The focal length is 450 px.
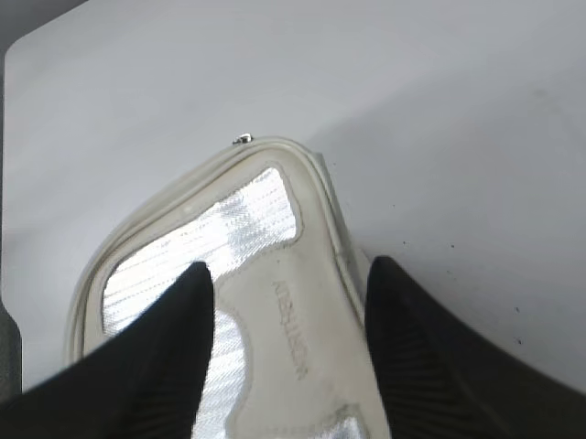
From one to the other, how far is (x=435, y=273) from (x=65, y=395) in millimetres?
244

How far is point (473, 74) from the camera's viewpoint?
32.5 cm

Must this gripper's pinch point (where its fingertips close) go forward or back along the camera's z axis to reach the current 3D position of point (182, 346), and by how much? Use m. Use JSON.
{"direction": "back", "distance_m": 0.029}

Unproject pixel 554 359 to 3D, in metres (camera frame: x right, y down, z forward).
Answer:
(0.132, 0.080, 0.231)

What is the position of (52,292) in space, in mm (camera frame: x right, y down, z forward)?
(-208, 77, 388)

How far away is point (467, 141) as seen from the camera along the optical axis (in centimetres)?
30.6

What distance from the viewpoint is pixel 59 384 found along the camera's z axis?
0.069m

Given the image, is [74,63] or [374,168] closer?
[374,168]

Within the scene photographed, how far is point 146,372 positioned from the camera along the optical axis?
7.2 cm

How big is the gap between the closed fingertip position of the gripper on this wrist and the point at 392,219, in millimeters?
195

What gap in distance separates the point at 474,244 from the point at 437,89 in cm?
12.3

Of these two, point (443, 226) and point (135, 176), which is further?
point (135, 176)

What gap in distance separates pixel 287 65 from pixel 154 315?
0.341m

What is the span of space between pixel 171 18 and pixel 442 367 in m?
0.498

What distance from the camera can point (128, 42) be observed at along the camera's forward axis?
50.0cm

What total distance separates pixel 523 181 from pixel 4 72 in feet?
1.996

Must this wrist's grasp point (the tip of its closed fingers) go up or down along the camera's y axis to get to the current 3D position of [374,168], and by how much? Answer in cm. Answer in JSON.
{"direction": "up", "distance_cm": 5.0}

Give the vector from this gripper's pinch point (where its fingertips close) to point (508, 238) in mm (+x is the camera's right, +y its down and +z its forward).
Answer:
(129, -4, 149)

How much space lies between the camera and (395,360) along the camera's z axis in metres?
0.096

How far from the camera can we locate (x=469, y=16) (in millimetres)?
347

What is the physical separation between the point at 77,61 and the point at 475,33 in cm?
43.0

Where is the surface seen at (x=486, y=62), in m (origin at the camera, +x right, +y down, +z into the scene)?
(0.138, -0.101, 0.325)

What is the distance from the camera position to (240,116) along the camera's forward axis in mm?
396

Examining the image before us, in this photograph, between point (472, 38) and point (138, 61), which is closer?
point (472, 38)

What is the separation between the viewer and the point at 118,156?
433 mm
